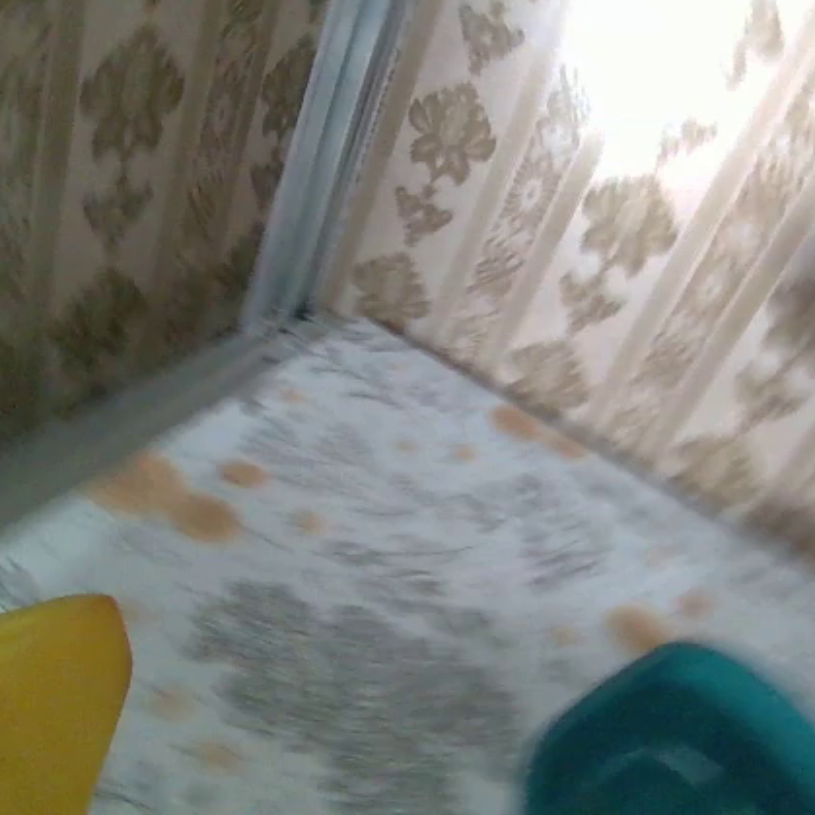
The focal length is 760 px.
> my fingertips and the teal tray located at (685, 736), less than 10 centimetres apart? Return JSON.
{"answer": false}
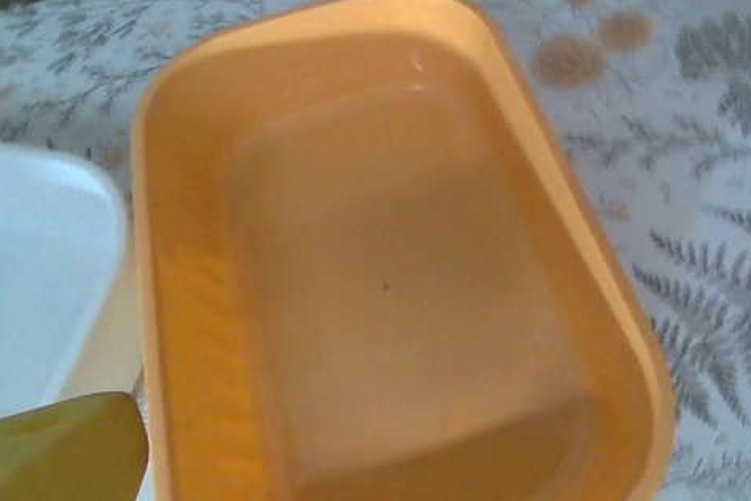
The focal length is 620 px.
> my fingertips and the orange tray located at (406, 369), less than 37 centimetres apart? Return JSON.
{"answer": true}
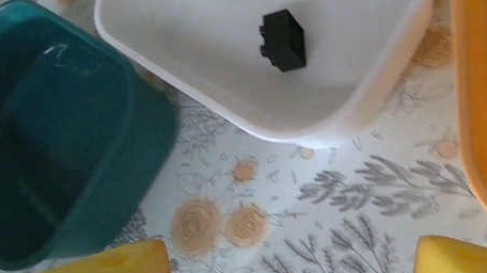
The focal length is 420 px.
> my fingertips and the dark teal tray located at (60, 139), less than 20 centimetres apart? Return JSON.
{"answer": false}
